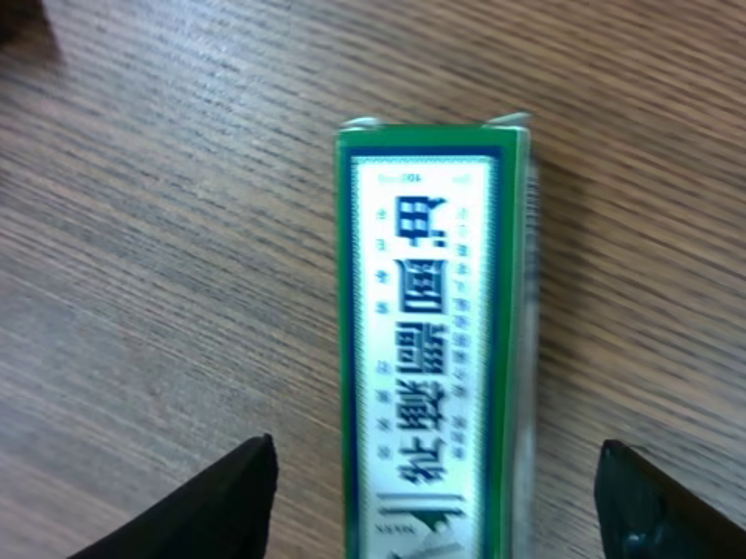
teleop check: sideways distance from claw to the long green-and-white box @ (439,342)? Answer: right by 0.1 centimetres
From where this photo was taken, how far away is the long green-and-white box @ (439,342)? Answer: ~8.7 centimetres
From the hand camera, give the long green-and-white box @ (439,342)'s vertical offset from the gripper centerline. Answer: up by 2.5 centimetres
